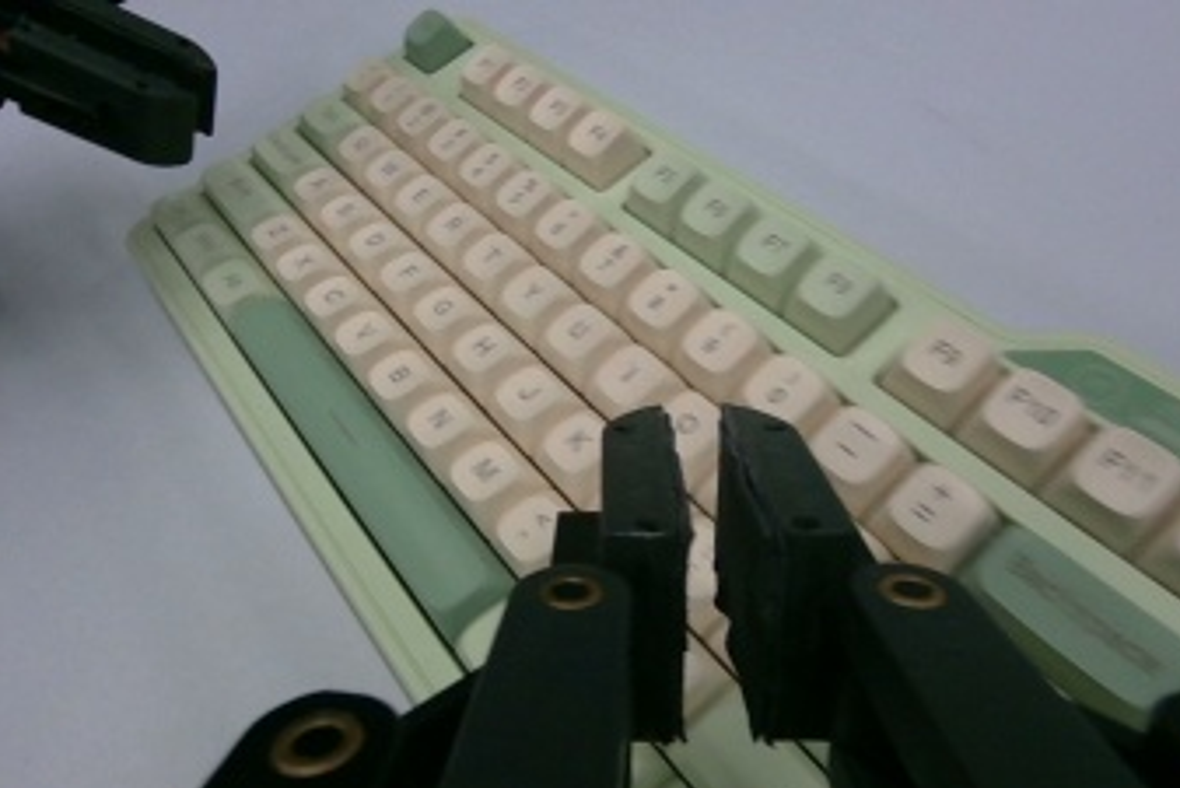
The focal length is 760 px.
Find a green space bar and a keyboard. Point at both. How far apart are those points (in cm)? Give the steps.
Green space bar: at (418, 527), depth: about 16.2 cm
Keyboard: at (470, 271), depth: about 20.0 cm
Difference across the image: about 6.2 cm
Depth difference = 20.0 - 16.2 = 3.8 cm
Straight-line distance = sqrt(difference across the image^2 + depth difference^2) = sqrt(6.2^2 + 3.8^2) = 7.3 cm
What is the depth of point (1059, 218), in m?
0.218
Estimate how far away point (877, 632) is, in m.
0.063
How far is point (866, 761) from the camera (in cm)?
6.8
